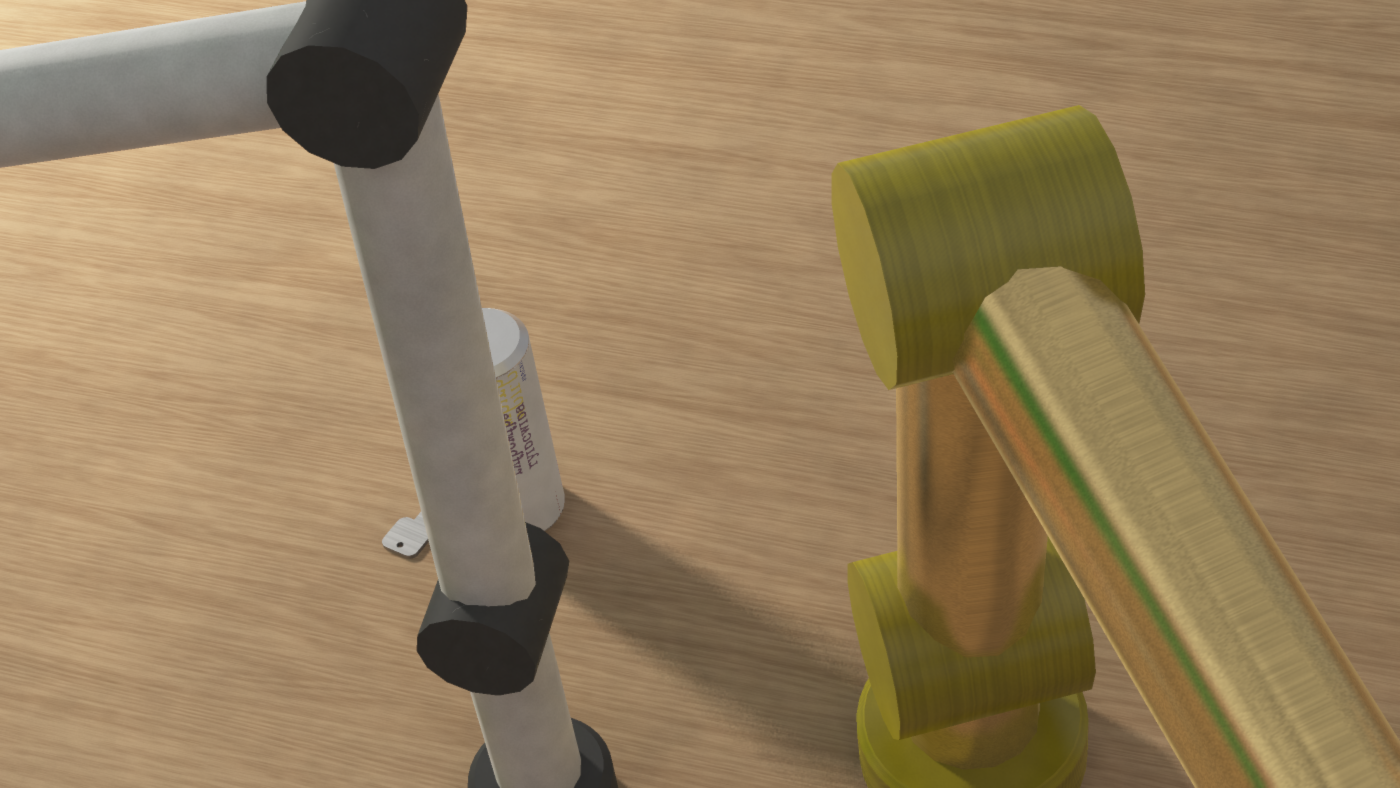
How far apart are the point at (67, 61) and the key at (407, 537) in real space, point to point? Use m.
Answer: 0.50 m or so.
How far apart are the point at (325, 541) and the point at (989, 728) in real space, point to point? Use m.
Answer: 0.41 m or so.
How far apart are the point at (182, 294) and the point at (835, 569) in real space, point to point? Use m.
Answer: 0.46 m or so.
